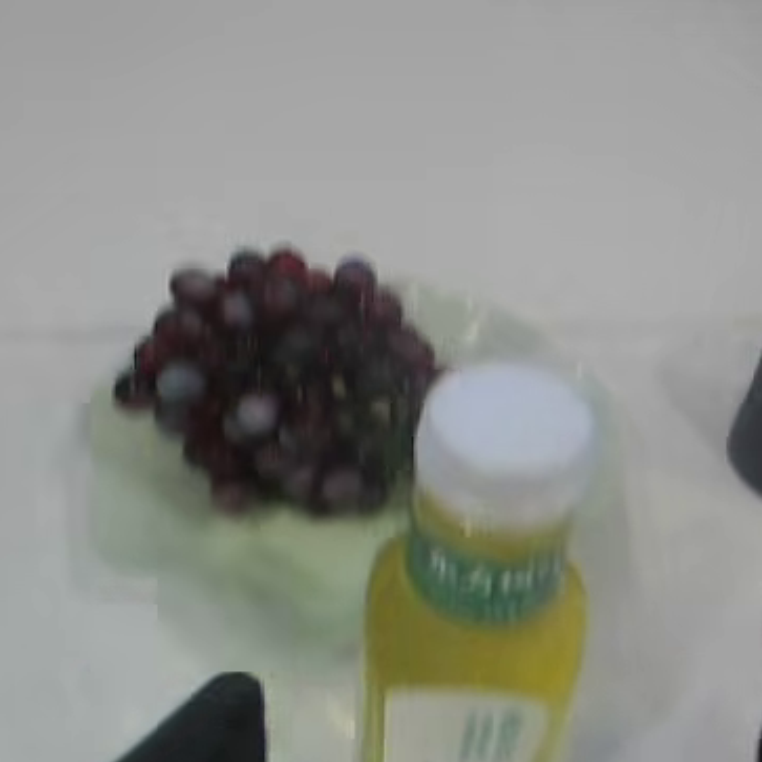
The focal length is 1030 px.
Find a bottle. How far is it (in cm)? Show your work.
Location: (477, 597)
Edge pixels: (368, 611), (586, 623)
Apparent span = √((586 − 368)² + (623 − 611)²) = 218 px
Physical span ≈ 5.6 cm
Distance from the camera = focal length × physical span ÷ apparent span = 1030 × 5.6 ÷ 218 = 26.5 cm
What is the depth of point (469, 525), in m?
0.224
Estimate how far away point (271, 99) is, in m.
0.713
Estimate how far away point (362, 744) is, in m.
0.302
